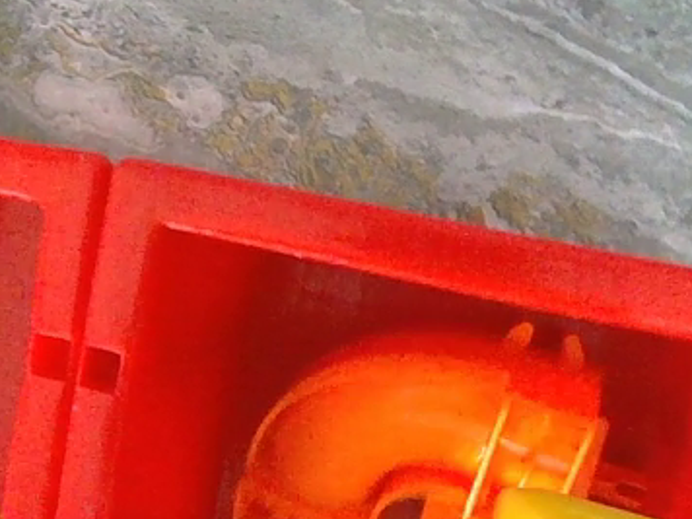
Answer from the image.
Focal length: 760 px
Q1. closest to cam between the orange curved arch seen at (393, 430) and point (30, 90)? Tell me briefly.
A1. The orange curved arch seen at (393, 430).

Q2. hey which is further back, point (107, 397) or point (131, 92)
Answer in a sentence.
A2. Point (131, 92) lies farther out.

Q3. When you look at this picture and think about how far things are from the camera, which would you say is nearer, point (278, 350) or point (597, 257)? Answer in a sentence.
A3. Point (597, 257) is nearer the lens.

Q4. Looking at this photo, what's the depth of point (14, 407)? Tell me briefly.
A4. 203 mm from the camera.

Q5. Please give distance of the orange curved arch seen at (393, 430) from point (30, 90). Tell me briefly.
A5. roughly 135 mm

